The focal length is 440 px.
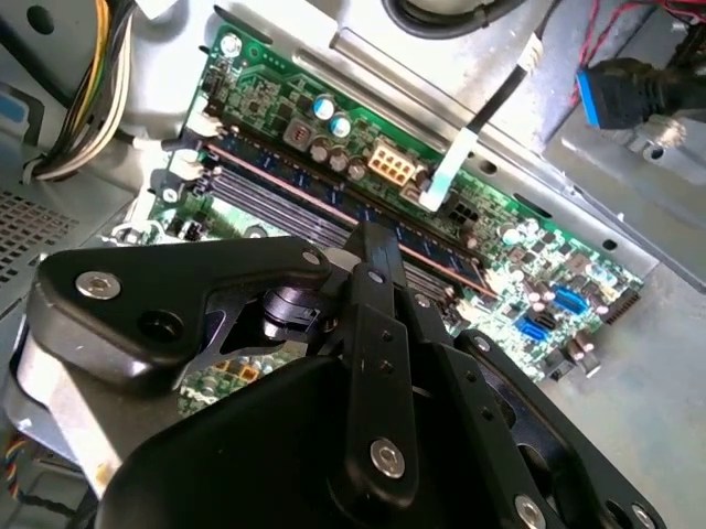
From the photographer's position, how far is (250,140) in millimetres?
181

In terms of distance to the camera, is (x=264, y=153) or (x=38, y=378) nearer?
(x=38, y=378)

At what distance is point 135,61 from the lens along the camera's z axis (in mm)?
183

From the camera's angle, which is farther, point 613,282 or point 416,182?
point 613,282

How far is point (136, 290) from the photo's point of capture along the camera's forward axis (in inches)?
2.88

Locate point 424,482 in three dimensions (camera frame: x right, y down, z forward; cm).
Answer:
(1.2, 3.5, 6.9)

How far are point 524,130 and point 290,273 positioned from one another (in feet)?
0.517

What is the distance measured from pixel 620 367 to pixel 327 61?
0.215 meters

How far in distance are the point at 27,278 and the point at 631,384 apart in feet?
0.889

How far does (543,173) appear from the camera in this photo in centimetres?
21.6

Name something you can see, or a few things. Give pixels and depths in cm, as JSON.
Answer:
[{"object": "ram", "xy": [440, 255], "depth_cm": 19.7}]

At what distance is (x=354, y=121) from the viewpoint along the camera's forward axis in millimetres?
188

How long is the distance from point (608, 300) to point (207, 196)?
0.218 meters

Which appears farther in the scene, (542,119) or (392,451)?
(542,119)

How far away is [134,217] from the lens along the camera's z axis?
0.207 metres

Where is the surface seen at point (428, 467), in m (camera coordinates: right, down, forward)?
(0.013, 0.034, 0.073)

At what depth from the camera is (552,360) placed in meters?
0.257

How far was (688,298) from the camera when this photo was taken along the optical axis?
0.215 m
